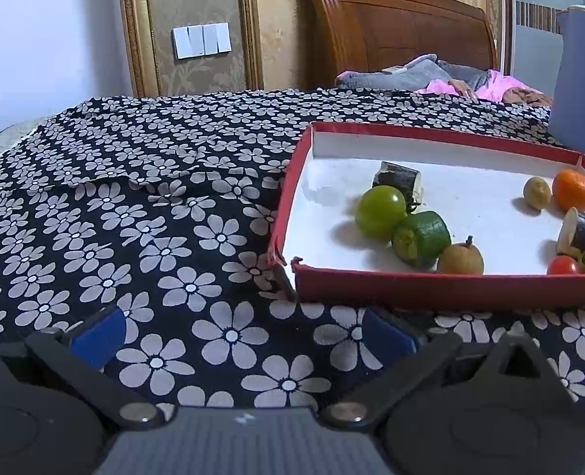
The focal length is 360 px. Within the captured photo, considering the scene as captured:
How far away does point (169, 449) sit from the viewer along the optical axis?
0.05 meters

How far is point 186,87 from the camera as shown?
0.89 metres

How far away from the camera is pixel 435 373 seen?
3.03 inches

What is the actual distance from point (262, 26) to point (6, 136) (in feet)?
2.70

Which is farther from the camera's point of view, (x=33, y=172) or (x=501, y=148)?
(x=33, y=172)

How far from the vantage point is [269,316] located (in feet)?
0.57

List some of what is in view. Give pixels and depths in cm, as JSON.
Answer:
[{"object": "wooden headboard", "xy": [396, 31], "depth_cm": 127.6}, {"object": "small brown fruit", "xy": [461, 258], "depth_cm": 18.1}, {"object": "red tray", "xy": [468, 286], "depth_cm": 16.1}, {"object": "green tomato", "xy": [381, 210], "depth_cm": 21.7}]

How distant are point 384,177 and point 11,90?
88.4cm

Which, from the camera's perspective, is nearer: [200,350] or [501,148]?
[200,350]

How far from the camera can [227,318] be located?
0.18 m

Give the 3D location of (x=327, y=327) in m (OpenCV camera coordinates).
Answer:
(0.017, 0.043, 0.167)

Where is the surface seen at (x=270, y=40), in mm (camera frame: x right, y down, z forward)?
(-54, -635, 1033)

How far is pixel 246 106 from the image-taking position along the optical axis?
50.7 cm

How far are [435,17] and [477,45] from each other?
1.981 feet

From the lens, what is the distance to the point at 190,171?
306 mm

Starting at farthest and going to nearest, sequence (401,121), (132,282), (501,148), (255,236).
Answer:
(401,121), (501,148), (255,236), (132,282)

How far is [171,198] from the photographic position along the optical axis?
0.28m

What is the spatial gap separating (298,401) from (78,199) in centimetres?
26.7
